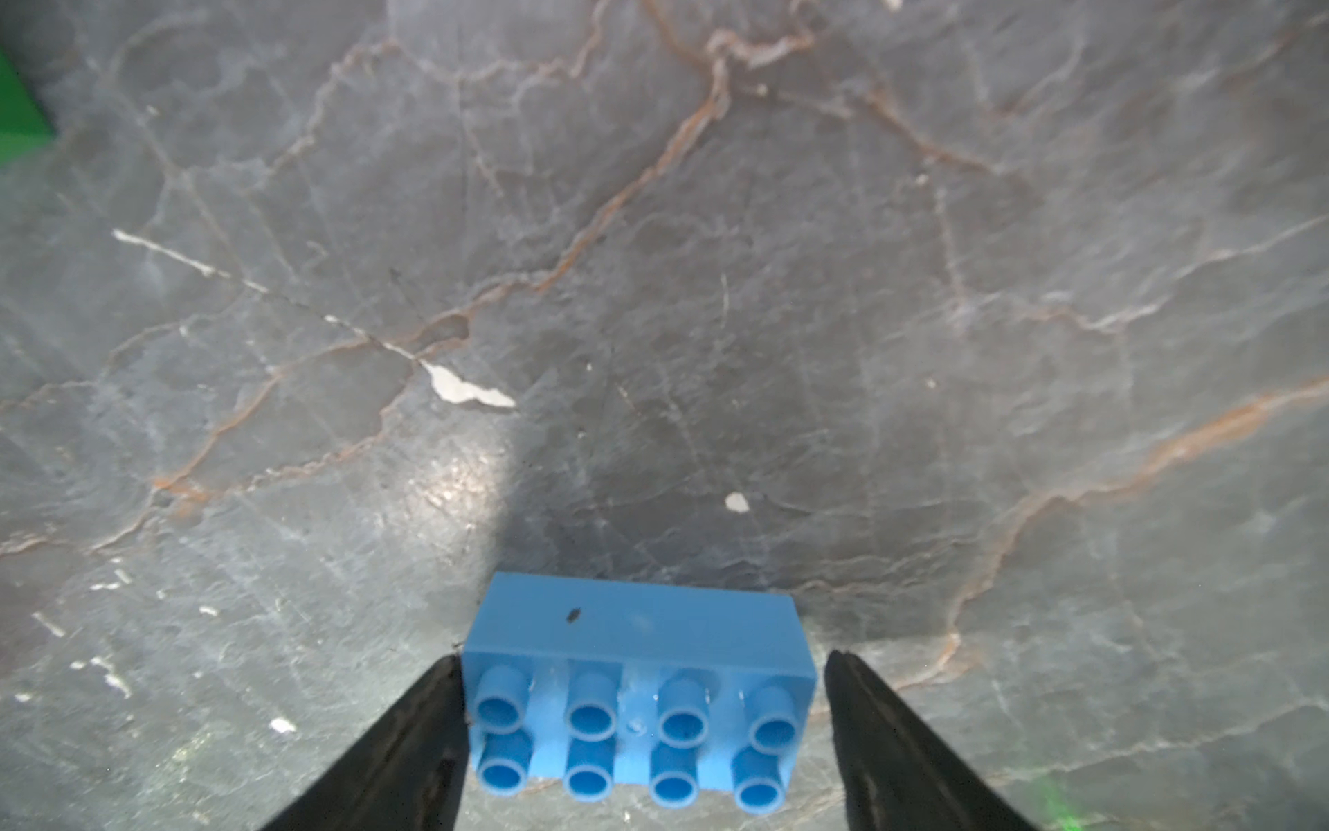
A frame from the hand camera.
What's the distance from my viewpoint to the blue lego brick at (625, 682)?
3.3in or so.
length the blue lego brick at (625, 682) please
2.4in end to end.
